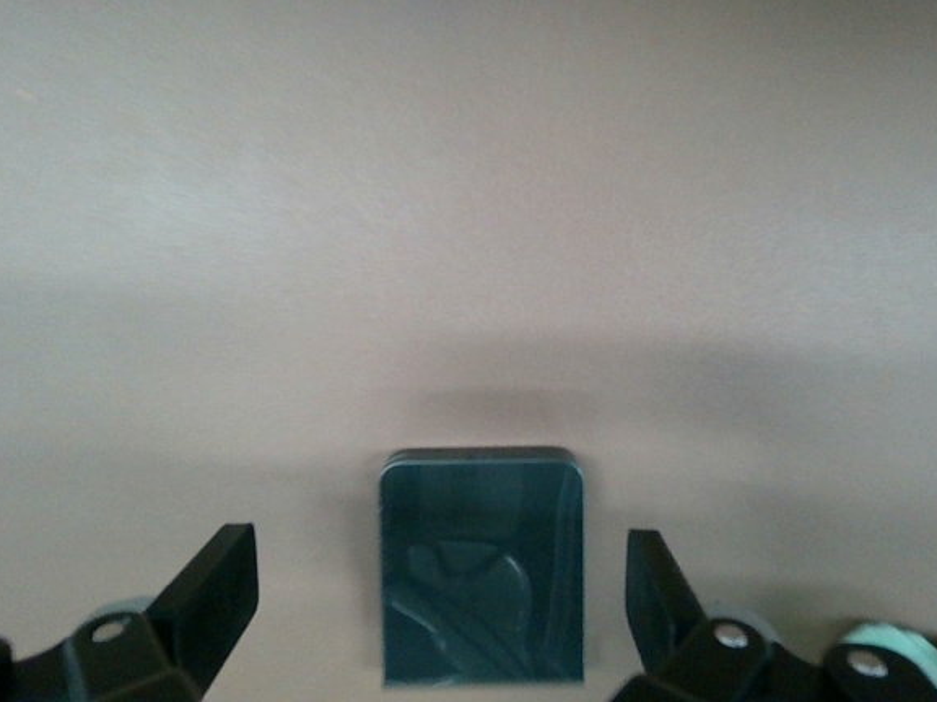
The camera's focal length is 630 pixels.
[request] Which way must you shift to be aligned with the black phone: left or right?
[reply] right
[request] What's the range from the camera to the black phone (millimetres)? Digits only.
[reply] 219
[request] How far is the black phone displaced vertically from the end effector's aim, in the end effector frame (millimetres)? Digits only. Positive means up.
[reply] -37
